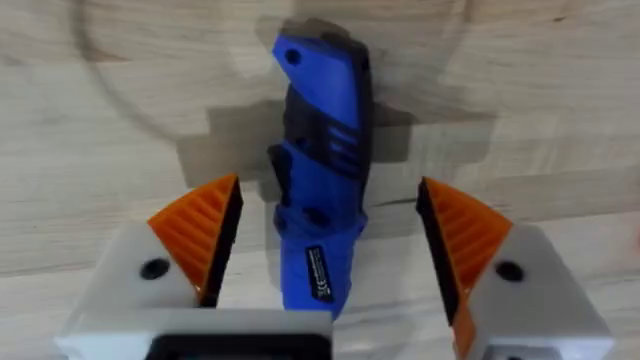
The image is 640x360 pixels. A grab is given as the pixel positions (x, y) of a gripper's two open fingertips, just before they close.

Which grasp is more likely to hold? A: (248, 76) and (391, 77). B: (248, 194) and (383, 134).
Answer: B

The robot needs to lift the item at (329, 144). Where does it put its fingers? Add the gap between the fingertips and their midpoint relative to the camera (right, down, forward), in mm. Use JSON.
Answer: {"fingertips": [[254, 185], [377, 176]], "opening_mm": 73, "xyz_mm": [-4, 4, 217]}

